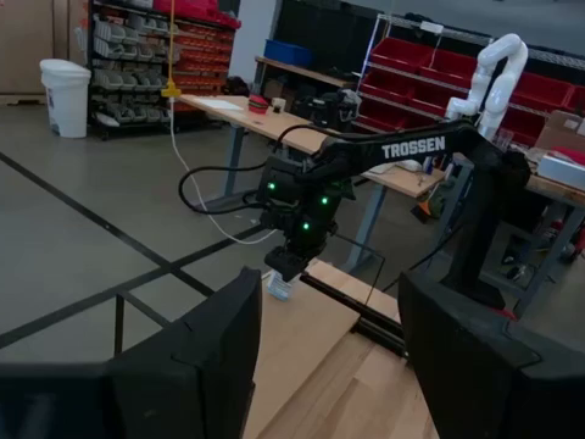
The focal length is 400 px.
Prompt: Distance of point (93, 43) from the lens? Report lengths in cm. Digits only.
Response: 375.5

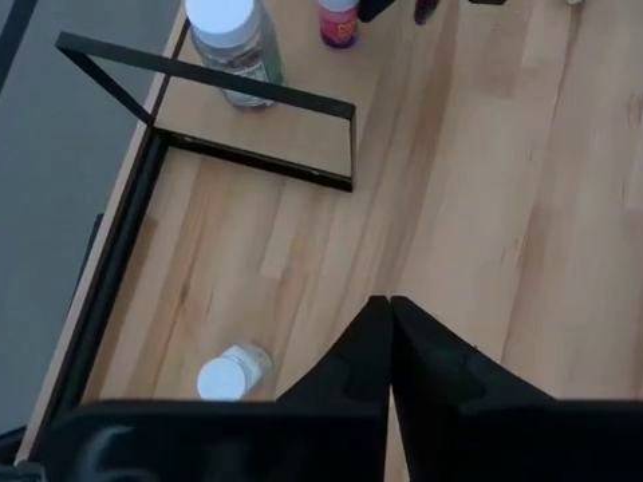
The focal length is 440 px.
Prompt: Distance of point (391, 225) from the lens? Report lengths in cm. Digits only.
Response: 43.9

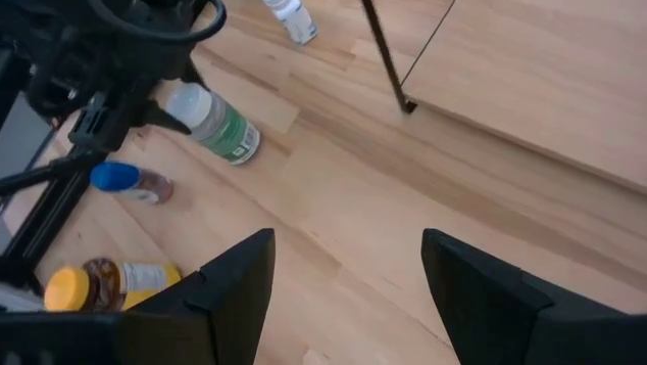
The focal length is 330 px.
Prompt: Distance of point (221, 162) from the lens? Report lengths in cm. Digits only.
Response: 47.5

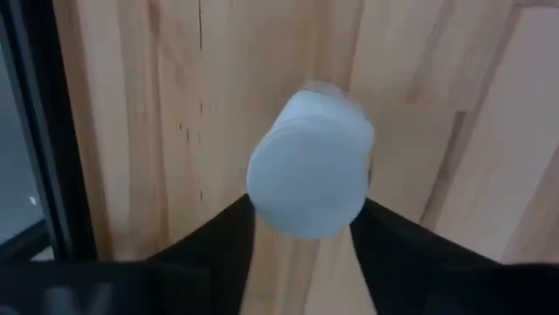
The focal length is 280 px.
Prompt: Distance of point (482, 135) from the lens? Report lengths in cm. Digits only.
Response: 15.0

